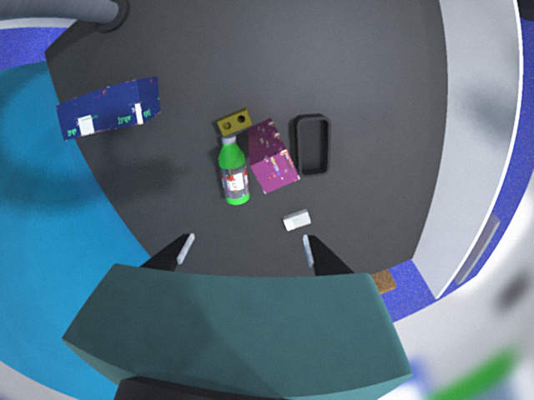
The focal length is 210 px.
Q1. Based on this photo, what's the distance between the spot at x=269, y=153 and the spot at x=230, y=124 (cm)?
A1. Roughly 17 centimeters.

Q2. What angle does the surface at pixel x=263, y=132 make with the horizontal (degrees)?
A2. Roughly 90 degrees.

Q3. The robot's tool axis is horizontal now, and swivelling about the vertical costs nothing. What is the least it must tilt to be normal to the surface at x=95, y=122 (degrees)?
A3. Roughly 90 degrees.

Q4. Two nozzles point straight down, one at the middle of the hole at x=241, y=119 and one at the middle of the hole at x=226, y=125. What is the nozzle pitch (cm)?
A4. Roughly 3 centimeters.

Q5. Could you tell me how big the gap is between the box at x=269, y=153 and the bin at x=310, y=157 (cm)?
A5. Roughly 3 centimeters.

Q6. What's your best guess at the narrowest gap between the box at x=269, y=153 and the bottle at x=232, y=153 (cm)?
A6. Roughly 3 centimeters.

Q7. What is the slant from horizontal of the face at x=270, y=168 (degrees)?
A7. Roughly 0 degrees.

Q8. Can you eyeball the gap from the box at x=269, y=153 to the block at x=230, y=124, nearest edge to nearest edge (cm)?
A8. Roughly 1 centimeter.

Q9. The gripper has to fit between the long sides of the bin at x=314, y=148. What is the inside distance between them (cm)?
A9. Roughly 6 centimeters.

